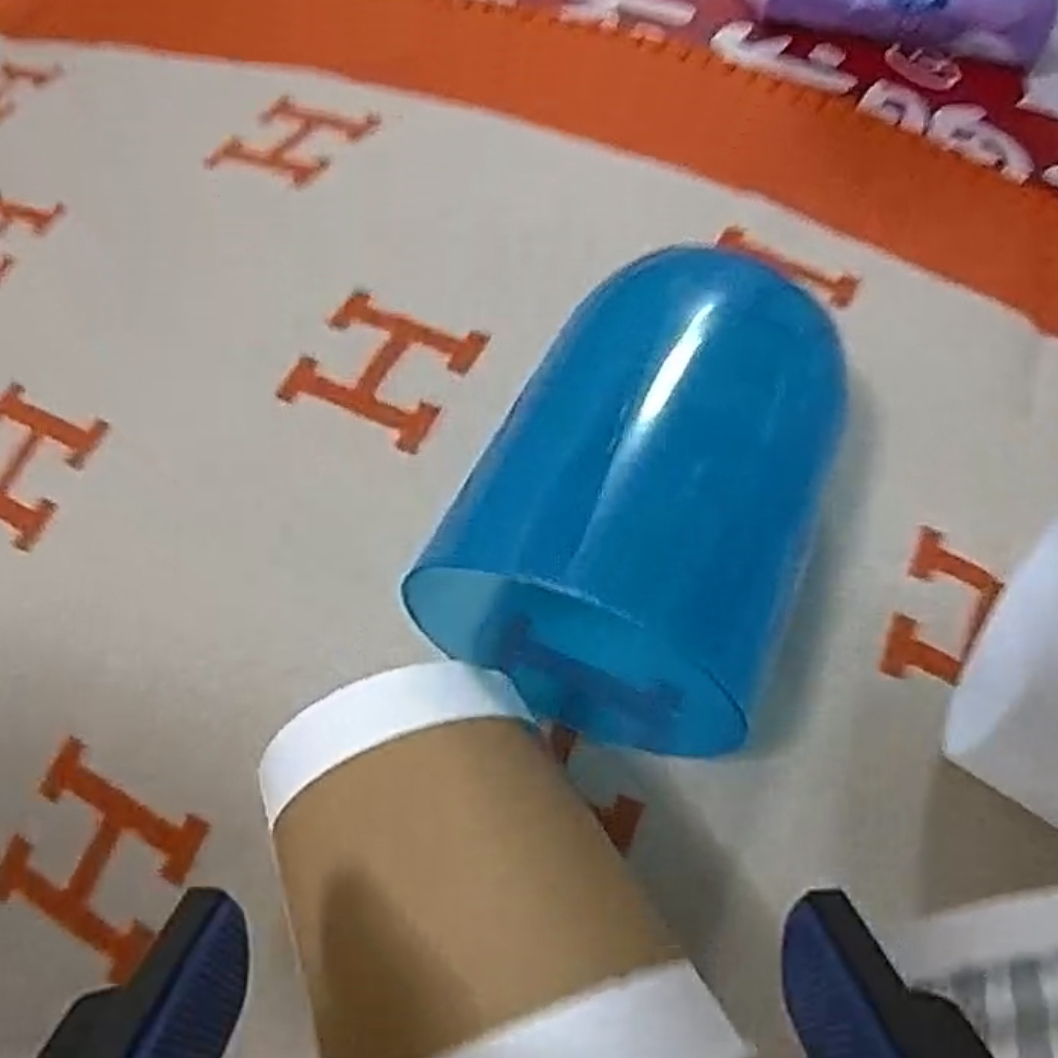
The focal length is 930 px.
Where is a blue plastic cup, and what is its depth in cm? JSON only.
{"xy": [625, 540], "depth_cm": 15.7}
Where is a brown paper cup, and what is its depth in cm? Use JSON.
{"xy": [507, 1005], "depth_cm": 12.3}
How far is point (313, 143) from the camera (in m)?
0.282
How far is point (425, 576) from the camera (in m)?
0.171
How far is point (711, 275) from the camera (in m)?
0.183
